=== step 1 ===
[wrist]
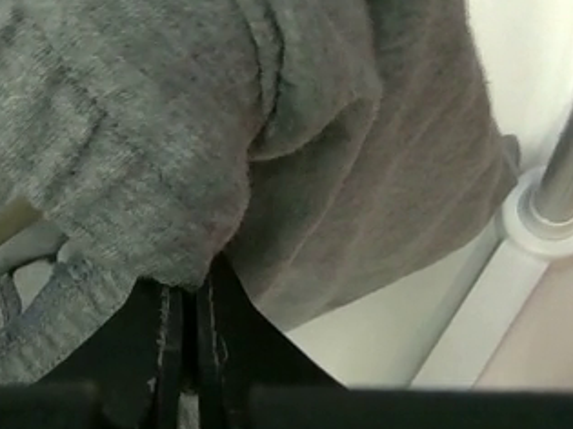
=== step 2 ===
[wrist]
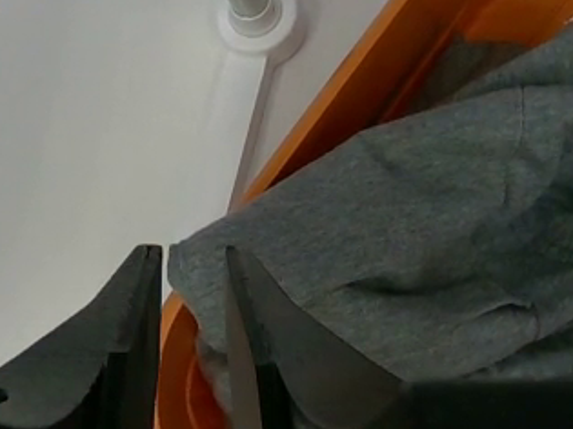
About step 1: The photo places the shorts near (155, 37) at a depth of 0.103 m.
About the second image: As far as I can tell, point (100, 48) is 0.501 m from the camera.
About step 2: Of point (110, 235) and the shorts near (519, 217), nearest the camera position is the shorts near (519, 217).
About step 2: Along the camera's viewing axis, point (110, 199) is 0.485 m out.
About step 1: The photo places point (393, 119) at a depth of 0.175 m.
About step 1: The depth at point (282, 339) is 0.096 m.
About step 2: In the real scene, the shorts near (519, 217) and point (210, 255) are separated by 0.152 m, point to point.
